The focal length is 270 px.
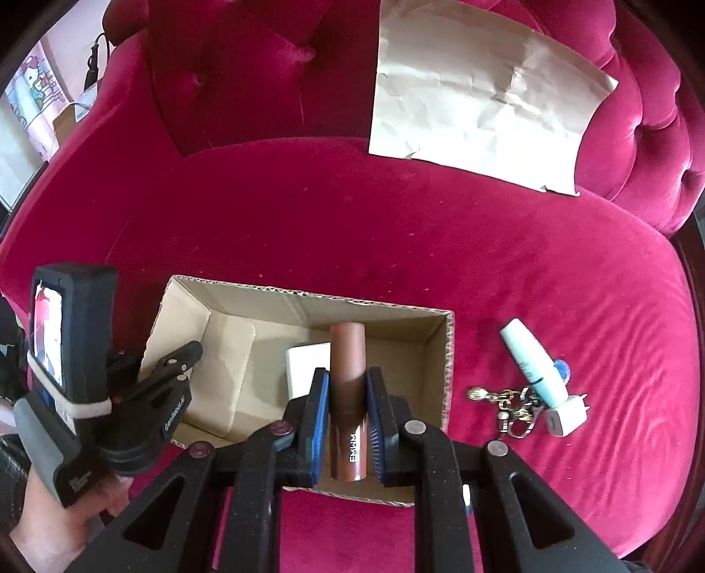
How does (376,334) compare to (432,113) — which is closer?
(376,334)

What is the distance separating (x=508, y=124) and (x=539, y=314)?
0.248 meters

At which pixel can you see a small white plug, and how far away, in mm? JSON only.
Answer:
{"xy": [569, 419], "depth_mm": 155}

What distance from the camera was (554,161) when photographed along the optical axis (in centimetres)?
25.7

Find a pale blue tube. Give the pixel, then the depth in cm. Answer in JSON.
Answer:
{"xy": [533, 366], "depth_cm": 18.0}

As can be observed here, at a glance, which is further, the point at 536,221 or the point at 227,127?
the point at 227,127

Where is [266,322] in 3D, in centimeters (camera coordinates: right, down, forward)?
(-7.1, 1.5, 22.6)

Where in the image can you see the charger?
(306, 370)

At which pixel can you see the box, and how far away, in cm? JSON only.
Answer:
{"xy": [447, 353], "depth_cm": 14.3}

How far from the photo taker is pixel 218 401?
0.203 m

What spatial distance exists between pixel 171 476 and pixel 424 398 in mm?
173

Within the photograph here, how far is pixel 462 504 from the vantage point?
0.145 ft

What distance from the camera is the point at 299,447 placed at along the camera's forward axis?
2.78 inches

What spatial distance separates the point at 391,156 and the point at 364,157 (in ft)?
0.112

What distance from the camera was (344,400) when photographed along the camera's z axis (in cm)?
10.5

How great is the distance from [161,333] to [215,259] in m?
0.110

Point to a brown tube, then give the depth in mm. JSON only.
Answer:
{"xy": [348, 353], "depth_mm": 111}

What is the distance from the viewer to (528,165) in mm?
267

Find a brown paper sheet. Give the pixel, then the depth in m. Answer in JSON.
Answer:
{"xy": [480, 97], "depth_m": 0.233}

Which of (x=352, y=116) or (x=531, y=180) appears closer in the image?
(x=531, y=180)

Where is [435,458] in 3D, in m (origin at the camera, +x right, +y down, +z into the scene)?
(0.023, 0.041, 0.061)

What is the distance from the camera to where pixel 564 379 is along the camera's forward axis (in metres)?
0.184

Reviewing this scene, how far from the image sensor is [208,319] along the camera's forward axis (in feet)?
0.761
